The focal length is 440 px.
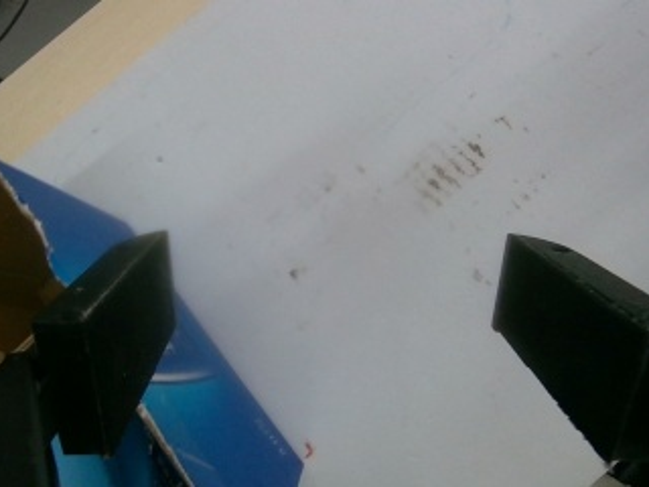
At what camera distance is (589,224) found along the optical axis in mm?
357

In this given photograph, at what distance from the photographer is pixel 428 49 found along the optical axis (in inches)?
15.08

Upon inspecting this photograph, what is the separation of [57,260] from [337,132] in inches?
9.56

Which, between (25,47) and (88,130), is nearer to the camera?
(88,130)

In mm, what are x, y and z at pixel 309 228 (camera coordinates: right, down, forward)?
(-13, -12, 360)

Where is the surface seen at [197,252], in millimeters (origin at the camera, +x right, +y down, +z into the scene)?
(-106, 8, 360)

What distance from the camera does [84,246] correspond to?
0.24m

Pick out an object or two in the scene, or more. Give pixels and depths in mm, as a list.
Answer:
- box [197, 427]: 222 mm

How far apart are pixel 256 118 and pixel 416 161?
0.14m

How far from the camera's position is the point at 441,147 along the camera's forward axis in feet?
1.21

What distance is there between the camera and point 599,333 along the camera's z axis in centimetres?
7.7

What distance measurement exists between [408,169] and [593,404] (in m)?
0.30

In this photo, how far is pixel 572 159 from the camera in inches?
14.37

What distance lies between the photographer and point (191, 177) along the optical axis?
1.213 feet

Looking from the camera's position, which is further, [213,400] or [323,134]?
[323,134]

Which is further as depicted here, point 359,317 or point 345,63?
point 345,63

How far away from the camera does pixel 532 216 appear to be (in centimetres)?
35.9

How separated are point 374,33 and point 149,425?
0.35 meters
